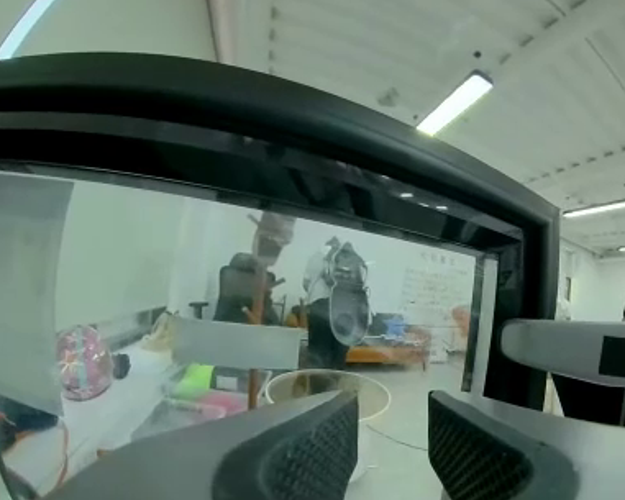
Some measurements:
<question>Please report the distance between the lens and pixel (x=602, y=146).
a) 0.70 m
b) 1.44 m</question>
<answer>b)</answer>
<question>Please report the distance between the lens and pixel (x=350, y=54).
a) 3.26 m
b) 1.92 m</question>
<answer>b)</answer>
<question>Please report the distance between the lens and pixel (x=601, y=131).
a) 2.13 m
b) 1.31 m
c) 3.48 m</question>
<answer>b)</answer>
<question>Please report the distance between the lens and pixel (x=566, y=343).
a) 0.03 m
b) 0.07 m</question>
<answer>b)</answer>
<question>Please report the distance between the lens and pixel (x=474, y=97).
a) 3.06 m
b) 1.47 m</question>
<answer>b)</answer>
<question>Please report the distance between the lens and pixel (x=442, y=90).
a) 0.94 m
b) 1.95 m</question>
<answer>b)</answer>
<question>What is the depth value of pixel (x=540, y=151)?
a) 2.08 m
b) 4.31 m</question>
<answer>a)</answer>
<question>how far is it pixel (x=442, y=90) to pixel (x=474, y=97)
a) 0.86 m
b) 0.59 m</question>
<answer>b)</answer>
